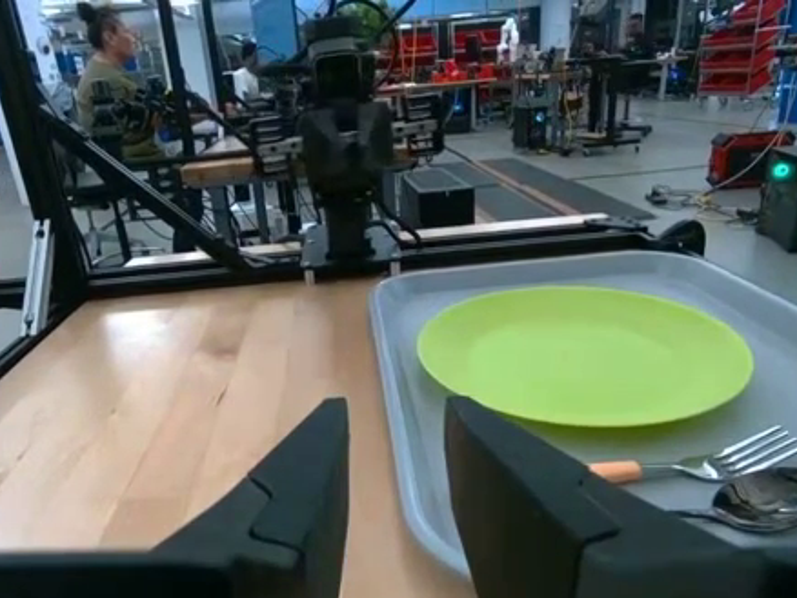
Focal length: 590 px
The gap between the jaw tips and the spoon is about 28.6 cm.
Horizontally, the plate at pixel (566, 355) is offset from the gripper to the right.
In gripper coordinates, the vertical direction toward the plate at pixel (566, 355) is down.
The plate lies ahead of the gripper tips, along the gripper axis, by 35.0 cm.
